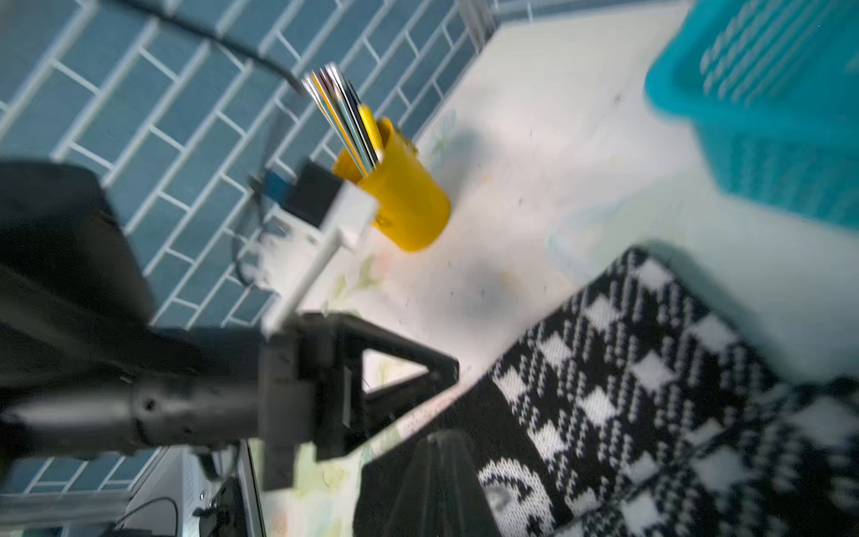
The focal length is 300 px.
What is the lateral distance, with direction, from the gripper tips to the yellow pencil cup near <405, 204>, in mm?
29 mm to the left
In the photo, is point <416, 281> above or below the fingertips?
Above
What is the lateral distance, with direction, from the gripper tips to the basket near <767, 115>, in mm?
153 mm to the right
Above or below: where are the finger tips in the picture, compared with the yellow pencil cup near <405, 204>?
Below
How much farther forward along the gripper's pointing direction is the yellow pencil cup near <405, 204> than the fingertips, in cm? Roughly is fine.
Around 26 cm
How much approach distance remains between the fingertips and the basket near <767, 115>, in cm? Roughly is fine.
Around 9 cm
